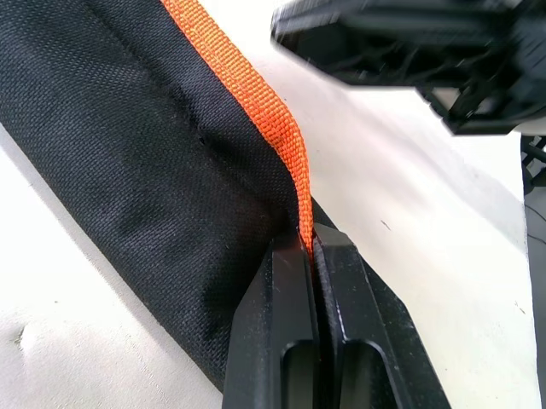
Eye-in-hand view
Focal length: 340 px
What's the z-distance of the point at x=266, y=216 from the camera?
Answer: The camera is 9.6 cm from the point at x=266, y=216.
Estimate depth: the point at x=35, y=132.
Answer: The camera is 8.4 cm from the point at x=35, y=132.
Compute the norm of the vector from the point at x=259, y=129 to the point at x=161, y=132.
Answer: Around 2.8 cm.
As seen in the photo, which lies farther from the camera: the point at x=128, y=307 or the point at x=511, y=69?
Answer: The point at x=511, y=69, by depth.
